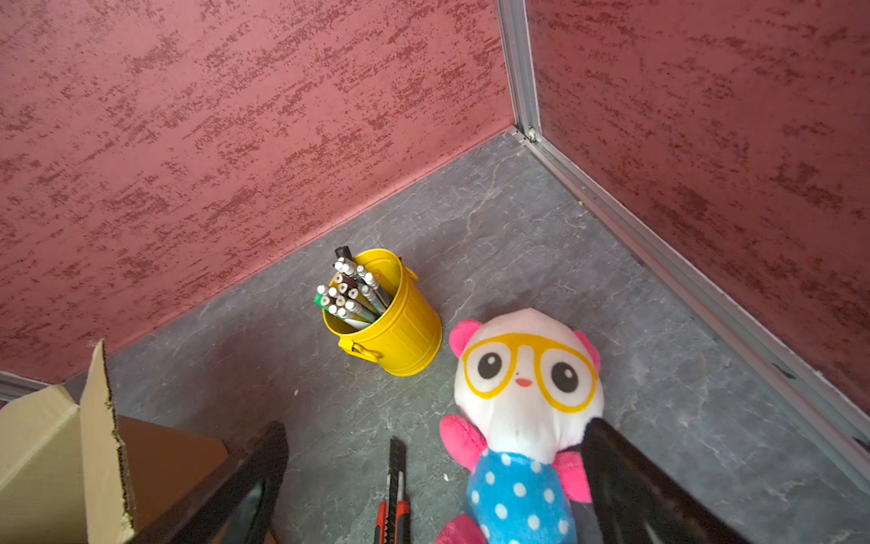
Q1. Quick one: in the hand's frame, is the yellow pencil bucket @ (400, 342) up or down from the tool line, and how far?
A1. 121 millimetres down

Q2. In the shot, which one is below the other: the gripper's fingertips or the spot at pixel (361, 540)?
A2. The spot at pixel (361, 540)

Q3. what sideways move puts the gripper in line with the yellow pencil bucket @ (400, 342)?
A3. 27 millimetres to the left

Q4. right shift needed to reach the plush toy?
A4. Yes

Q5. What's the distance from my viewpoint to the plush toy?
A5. 231 millimetres

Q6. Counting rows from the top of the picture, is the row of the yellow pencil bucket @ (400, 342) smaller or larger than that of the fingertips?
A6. Smaller

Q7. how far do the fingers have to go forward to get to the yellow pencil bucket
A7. 185 millimetres

